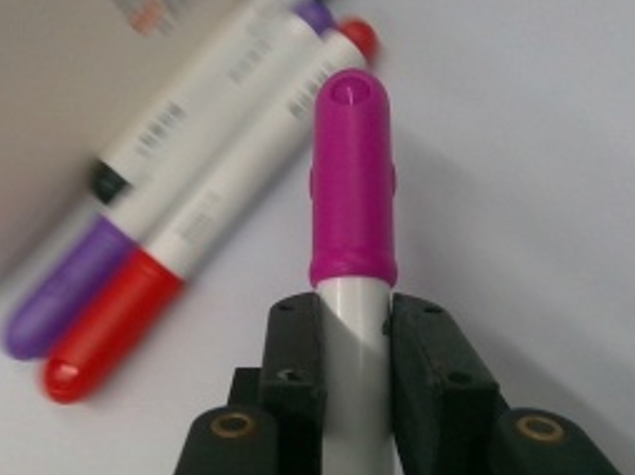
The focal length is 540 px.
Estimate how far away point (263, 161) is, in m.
0.146
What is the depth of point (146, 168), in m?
0.154
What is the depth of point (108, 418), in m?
0.148
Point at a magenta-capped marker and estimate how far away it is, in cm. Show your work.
Pixel: (351, 173)
Edges: (311, 176), (393, 176)
Span in pixels = 393 - 311 = 82 px
Real span ≈ 1.6 cm
Depth = focal length · real span / span in pixels = 540 · 1.6 / 82 = 10.5 cm
